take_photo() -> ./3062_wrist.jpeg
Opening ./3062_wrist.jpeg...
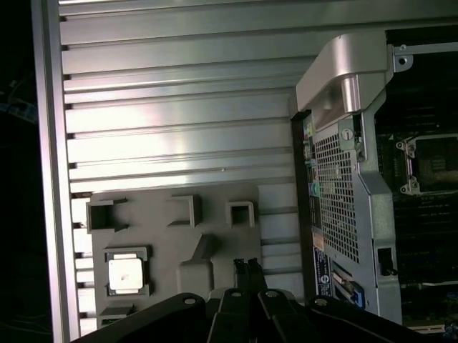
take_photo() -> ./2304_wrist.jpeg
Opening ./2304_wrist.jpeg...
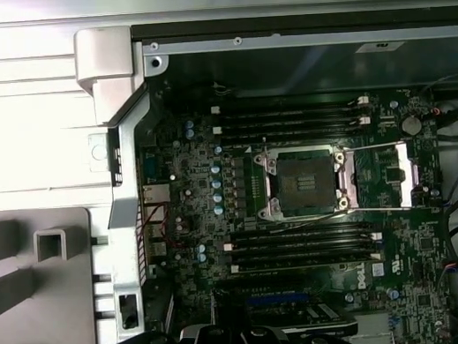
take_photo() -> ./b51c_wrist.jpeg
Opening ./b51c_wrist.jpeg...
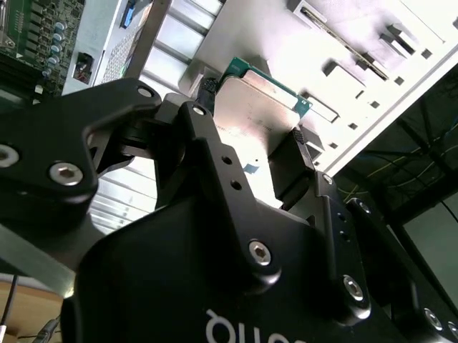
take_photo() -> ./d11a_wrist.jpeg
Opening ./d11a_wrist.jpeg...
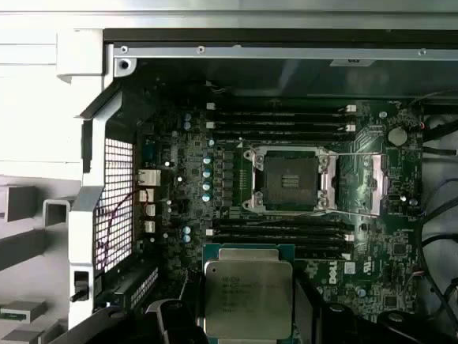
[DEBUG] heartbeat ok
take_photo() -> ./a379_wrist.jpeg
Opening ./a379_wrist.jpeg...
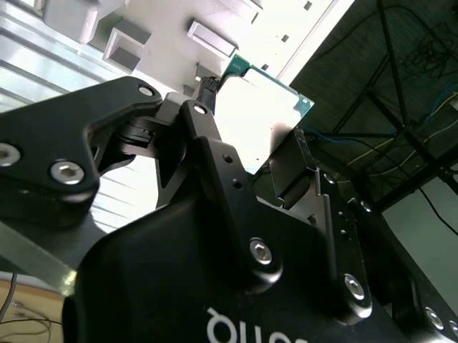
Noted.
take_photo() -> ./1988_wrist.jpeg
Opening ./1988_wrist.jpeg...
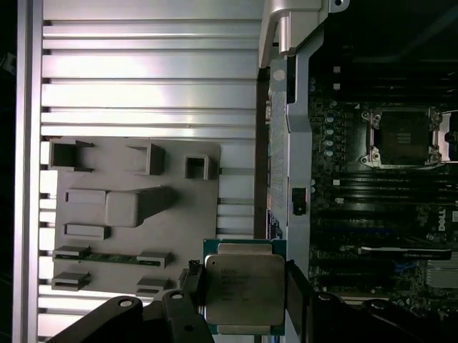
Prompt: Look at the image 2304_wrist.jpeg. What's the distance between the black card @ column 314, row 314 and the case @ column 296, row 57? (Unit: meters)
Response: ~0.212 m.

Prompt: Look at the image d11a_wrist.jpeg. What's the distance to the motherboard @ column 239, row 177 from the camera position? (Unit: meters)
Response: ~0.346 m.

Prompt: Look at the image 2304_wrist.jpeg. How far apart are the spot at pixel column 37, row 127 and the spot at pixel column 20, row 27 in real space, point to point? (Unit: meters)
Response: ~0.110 m.

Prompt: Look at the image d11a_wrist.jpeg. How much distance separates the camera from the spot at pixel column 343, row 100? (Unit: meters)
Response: ~0.338 m.

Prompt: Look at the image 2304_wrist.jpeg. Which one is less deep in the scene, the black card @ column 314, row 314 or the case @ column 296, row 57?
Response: The case.

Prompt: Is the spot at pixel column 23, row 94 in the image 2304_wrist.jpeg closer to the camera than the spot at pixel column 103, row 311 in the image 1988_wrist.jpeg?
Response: No.

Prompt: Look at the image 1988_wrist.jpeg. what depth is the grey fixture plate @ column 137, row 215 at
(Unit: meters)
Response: ~0.235 m.

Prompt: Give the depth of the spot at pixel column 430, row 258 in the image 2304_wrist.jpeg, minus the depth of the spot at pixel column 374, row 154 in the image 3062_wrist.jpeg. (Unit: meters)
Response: 0.151 m.

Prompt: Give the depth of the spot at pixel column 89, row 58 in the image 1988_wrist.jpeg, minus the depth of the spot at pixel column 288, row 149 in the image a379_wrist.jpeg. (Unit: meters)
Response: 0.235 m.

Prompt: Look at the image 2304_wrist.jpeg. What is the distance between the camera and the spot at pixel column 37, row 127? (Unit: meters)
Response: ~0.359 m.

